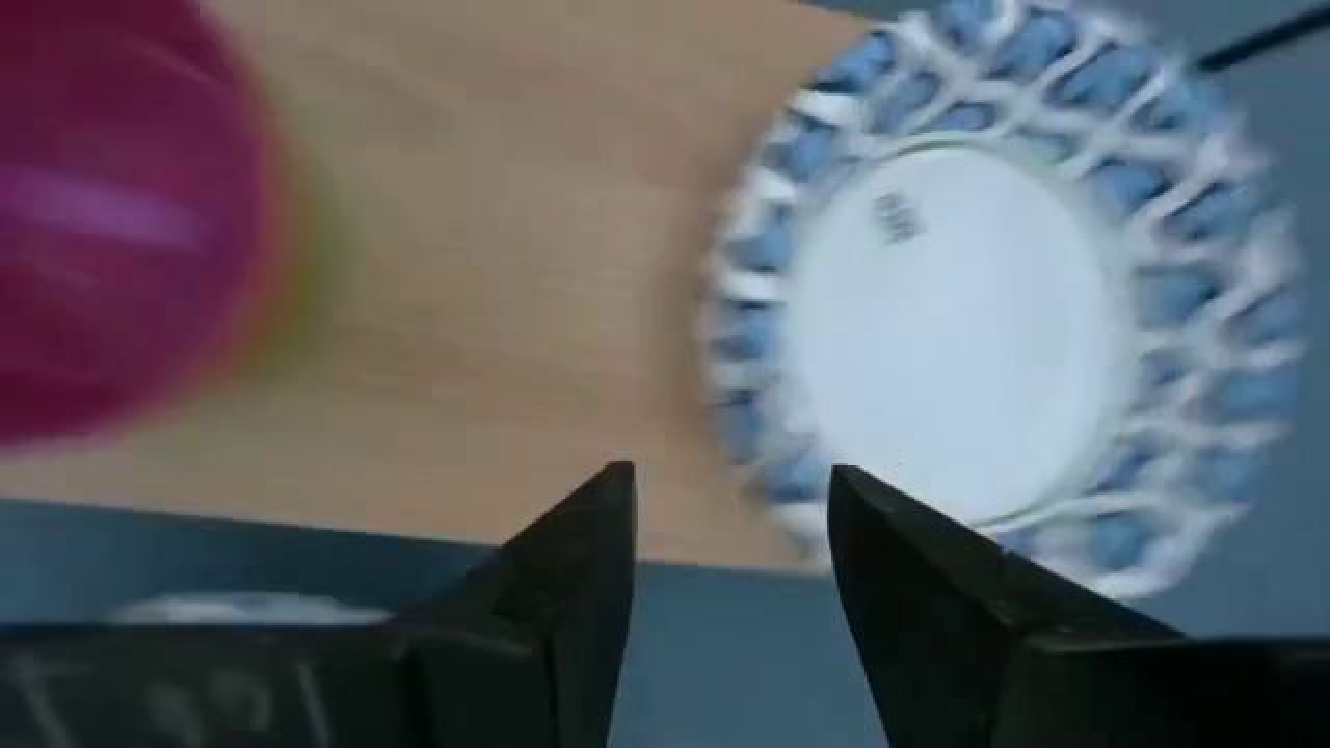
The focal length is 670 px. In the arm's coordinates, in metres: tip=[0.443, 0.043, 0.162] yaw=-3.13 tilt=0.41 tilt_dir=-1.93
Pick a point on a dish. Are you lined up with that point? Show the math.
Dish: at (998, 354)
Spot straight below the gripper: (648, 439)
Error right in the picture ≈ 0.130 m
Error up in the picture ≈ 0.029 m
Picture right, in the arm's axes = (cos(yaw), sin(yaw)) = (cos(-3.13), sin(-3.13)) = (-1.000, -0.012)
Picture up, in the arm's axes = (-sin(yaw), cos(yaw)) = (0.012, -1.000)
Move = error right · picture right + error up · picture up = 0.130 · (-1.000, -0.012) + 0.029 · (0.012, -1.000) = (-0.130, -0.031) m
Target = tip + move = (0.443, 0.043) + (-0.130, -0.031) = (0.313, 0.012) m
Distance to move = √((-0.130)² + (-0.031)²) = 0.134 m
Lined up (within 0.02 m)? 0.134 ≥ 0.02, so no
